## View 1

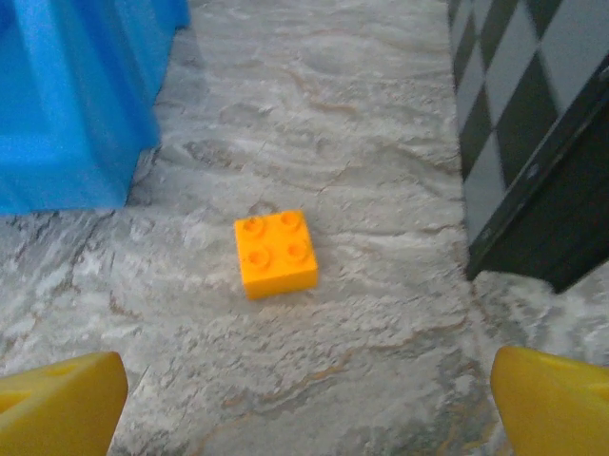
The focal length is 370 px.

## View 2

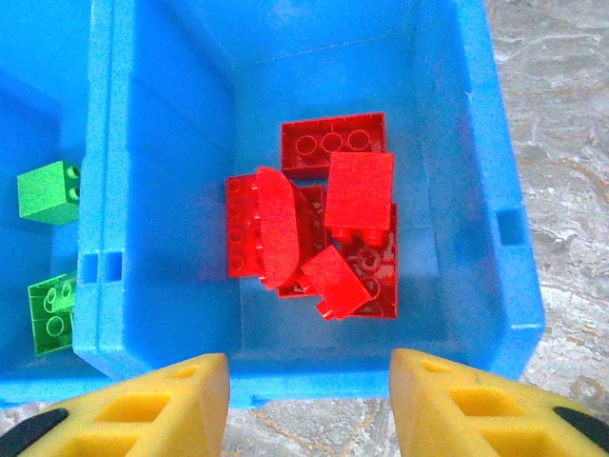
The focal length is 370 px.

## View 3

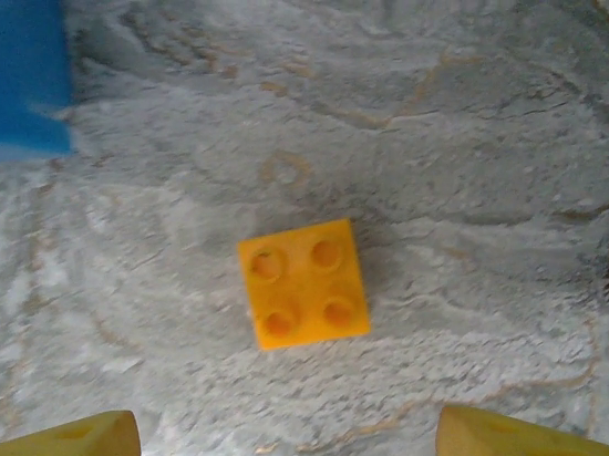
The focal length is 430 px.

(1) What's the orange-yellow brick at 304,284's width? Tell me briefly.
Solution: Somewhere near 3.1 cm.
